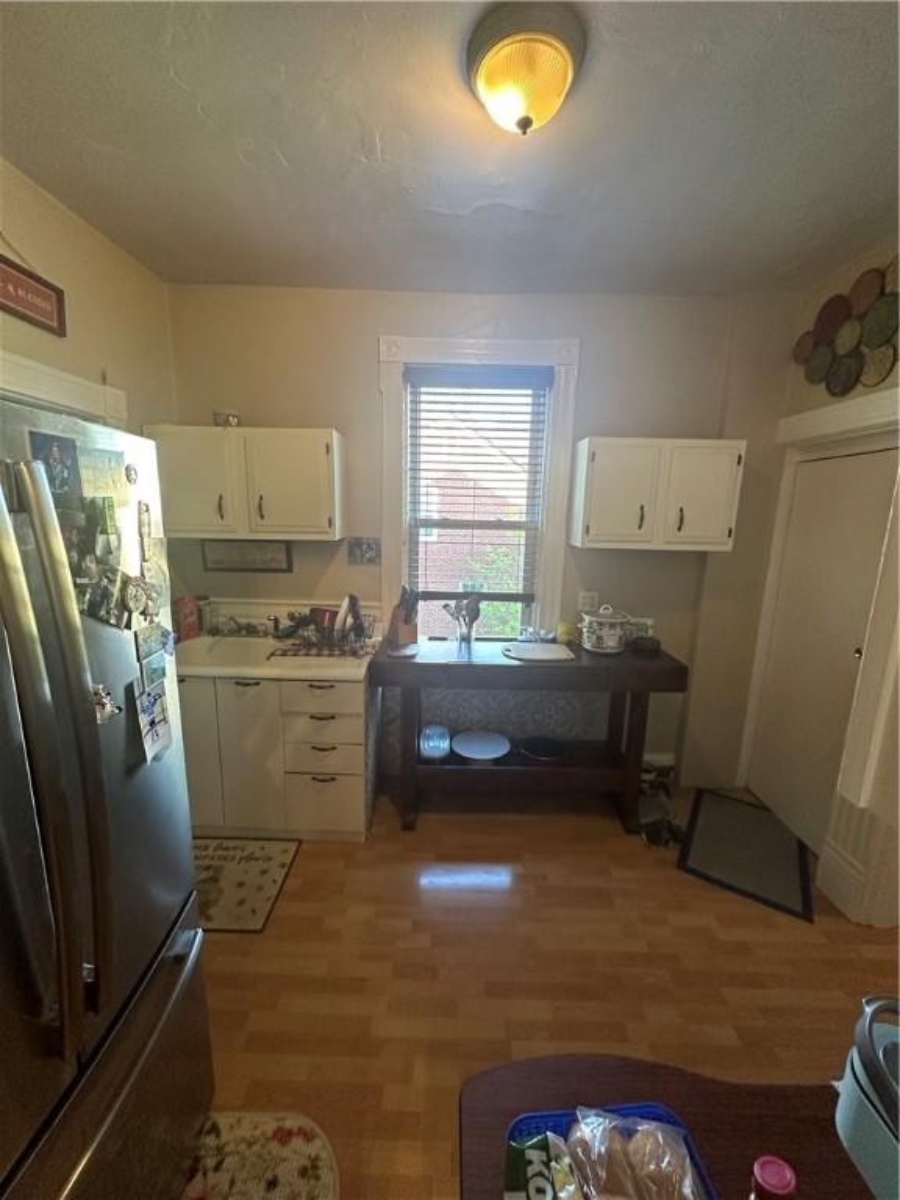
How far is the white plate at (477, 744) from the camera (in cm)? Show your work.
Endpoints: (451, 746), (511, 746)
Real size ≈ 33.2 cm
Size in the image = 511 − 451 = 60 px
Focal length ≈ 470 px
Distance from the camera = focal length × real size ÷ size in the image = 470 × 33.2 ÷ 60 = 260.1 cm
